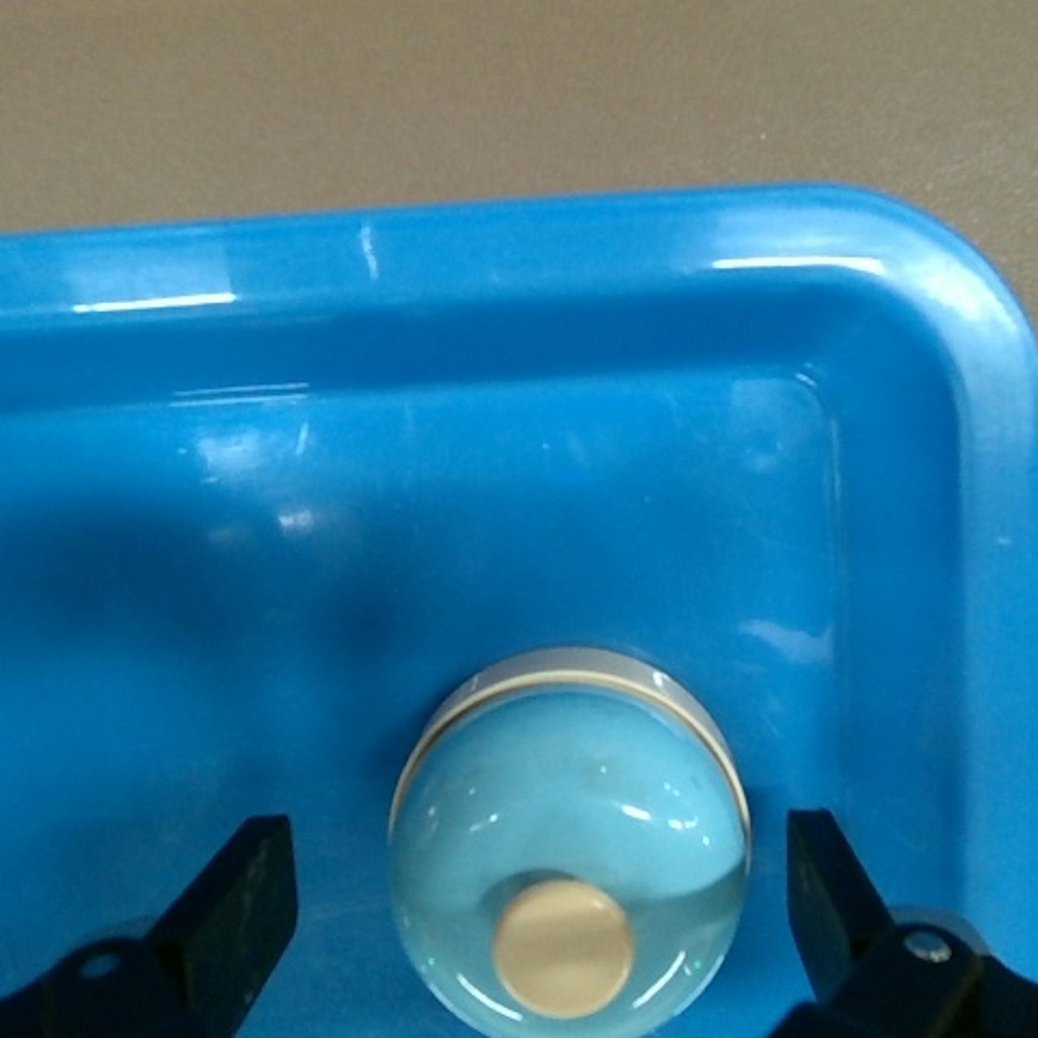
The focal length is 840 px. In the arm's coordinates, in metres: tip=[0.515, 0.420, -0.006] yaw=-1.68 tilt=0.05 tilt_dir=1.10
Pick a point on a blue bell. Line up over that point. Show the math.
Blue bell: at (565, 835)
Going straight down, the gripper lands at: (540, 826)
Offset right in the image ≈ 0.008 m
Offset up in the image ≈ 0.017 m
Image right, in the arm's axes = (cos(yaw), sin(yaw)) = (cos(-1.68), sin(-1.68)) = (-0.109, -0.994)
Image up, in the arm's axes = (-sin(yaw), cos(yaw)) = (0.994, -0.109)
Move = offset right × image right + offset up × image up = 0.008 × (-0.109, -0.994) + 0.017 × (0.994, -0.109) = (0.016, -0.010) m
Target = tip + move = (0.515, 0.420) + (0.016, -0.010) = (0.531, 0.410) m
Length of the move = √(0.016² + (-0.010)²) = 0.019 m
Lined up before the move (within 0.02 m)? 0.019 < 0.02, so yes
